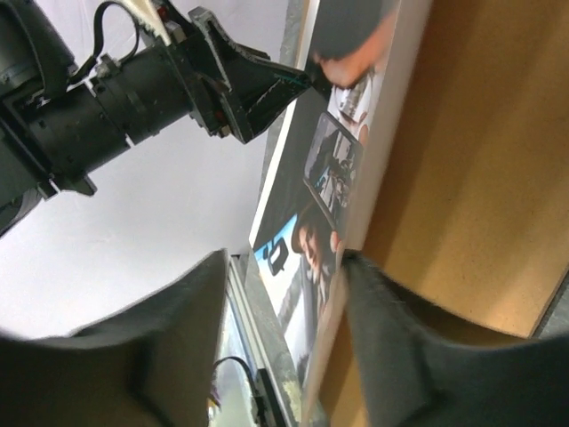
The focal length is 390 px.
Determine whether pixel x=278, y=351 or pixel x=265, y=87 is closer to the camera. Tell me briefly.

Looking at pixel x=278, y=351 and pixel x=265, y=87, the camera sits closer to pixel x=265, y=87.

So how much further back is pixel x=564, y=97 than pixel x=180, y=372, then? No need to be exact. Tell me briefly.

Pixel x=564, y=97 sits deeper in the scene than pixel x=180, y=372, by 5 centimetres.

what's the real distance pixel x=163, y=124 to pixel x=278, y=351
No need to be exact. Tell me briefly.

The Euclidean distance from pixel x=163, y=124 to pixel x=278, y=351 measures 27 centimetres.

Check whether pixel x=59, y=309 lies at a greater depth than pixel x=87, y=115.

yep

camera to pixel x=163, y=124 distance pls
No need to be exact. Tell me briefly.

Pixel x=163, y=124 has a depth from the camera of 29 centimetres.

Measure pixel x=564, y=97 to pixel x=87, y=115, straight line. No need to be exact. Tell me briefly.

Taking depth into account, pixel x=564, y=97 and pixel x=87, y=115 are 27 centimetres apart.

